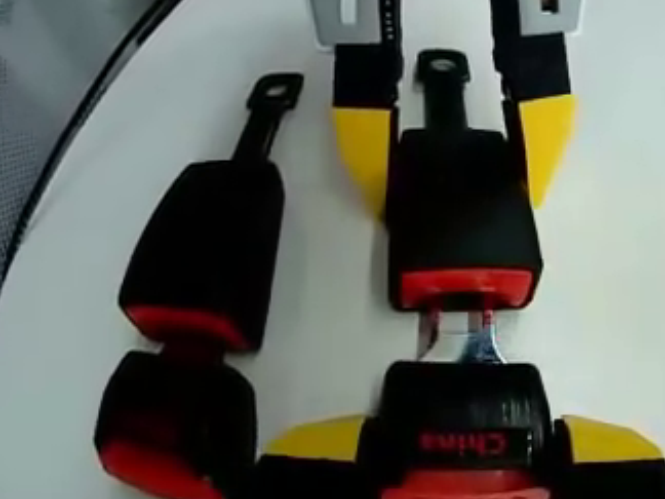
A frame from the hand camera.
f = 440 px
The distance of the surface at 571,99 from the surface at 522,407 is about 4.4 inches.
The distance of the surface at 345,189 from the surface at 175,341 is about 3.9 inches.
The distance of the surface at 140,192 from the surface at 577,9 is about 8.6 inches.
Of the pair the surface at 345,189 and the surface at 577,9, the one farther out is the surface at 345,189.
Between the surface at 140,192 and the surface at 571,99, the object deeper in the scene is the surface at 140,192.
